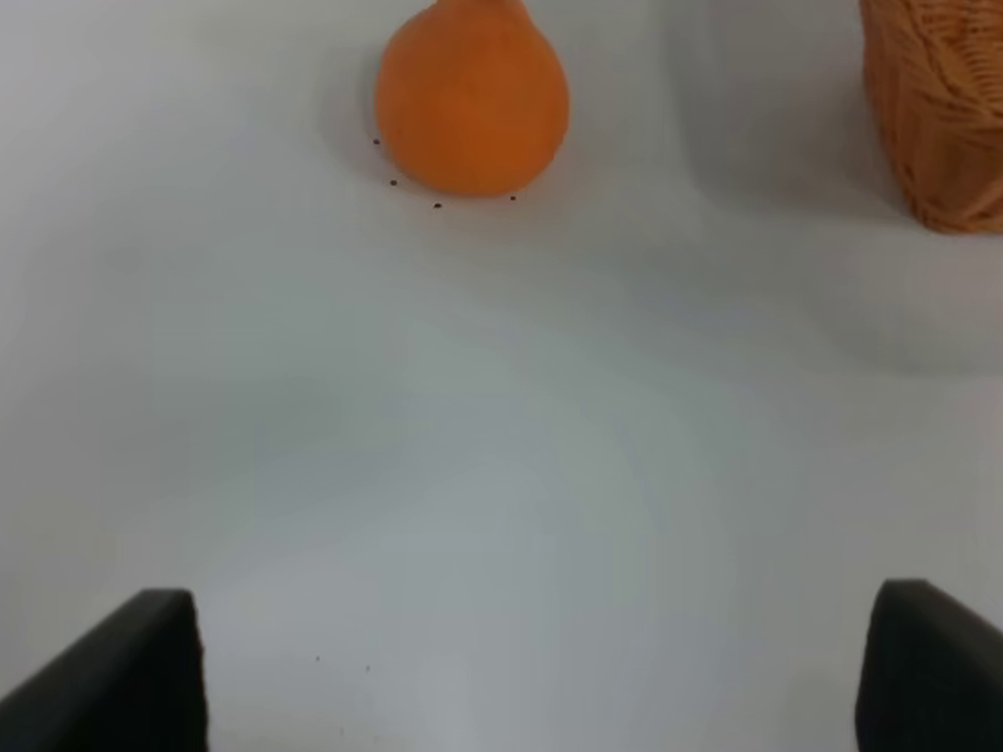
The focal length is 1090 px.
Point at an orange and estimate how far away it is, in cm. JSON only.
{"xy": [471, 98], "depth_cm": 44.5}
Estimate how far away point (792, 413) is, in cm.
43.4
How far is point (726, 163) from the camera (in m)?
0.503
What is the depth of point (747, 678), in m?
0.376
